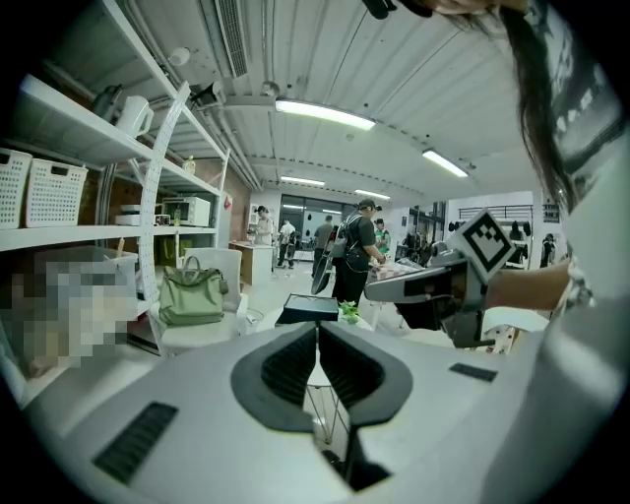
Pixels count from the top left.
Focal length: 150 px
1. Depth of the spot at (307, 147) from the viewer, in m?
2.75 m.
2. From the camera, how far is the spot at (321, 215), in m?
4.48 m.
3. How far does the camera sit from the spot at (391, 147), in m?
2.30 m.
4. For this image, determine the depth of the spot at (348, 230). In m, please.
1.49 m.
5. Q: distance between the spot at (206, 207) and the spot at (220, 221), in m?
0.42 m.
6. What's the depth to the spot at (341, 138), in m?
2.34 m.
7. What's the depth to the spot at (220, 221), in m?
1.64 m.
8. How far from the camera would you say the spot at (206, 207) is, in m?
1.25 m.
